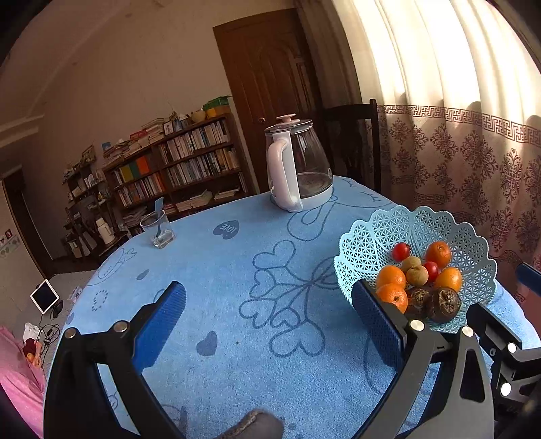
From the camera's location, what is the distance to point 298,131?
393 mm

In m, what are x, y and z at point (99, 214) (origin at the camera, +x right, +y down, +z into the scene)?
(-1.857, -0.091, 1.724)

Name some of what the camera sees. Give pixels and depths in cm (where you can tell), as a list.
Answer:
- blue spoon [157,229]: 45.9 cm
- dark chair [352,145]: 116.1 cm
- curtain [467,141]
- white handle [278,172]: 36.5 cm

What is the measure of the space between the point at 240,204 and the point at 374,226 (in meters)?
0.368

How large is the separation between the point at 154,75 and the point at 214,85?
2.346ft

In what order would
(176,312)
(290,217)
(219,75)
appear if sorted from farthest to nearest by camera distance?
(219,75)
(290,217)
(176,312)

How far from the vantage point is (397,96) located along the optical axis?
0.751 meters

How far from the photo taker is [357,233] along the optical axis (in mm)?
272

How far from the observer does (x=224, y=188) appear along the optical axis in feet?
6.742

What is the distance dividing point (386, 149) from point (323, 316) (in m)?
1.166

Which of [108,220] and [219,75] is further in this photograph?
[108,220]

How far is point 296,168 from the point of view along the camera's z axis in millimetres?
423

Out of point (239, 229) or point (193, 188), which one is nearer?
point (239, 229)

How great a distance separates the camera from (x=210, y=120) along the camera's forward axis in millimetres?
1619

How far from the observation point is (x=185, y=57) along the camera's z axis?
1.471 metres

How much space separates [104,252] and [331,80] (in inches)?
96.67

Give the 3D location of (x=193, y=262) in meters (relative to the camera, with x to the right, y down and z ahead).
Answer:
(-0.145, 0.078, 0.381)

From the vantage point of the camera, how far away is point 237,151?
1824 millimetres
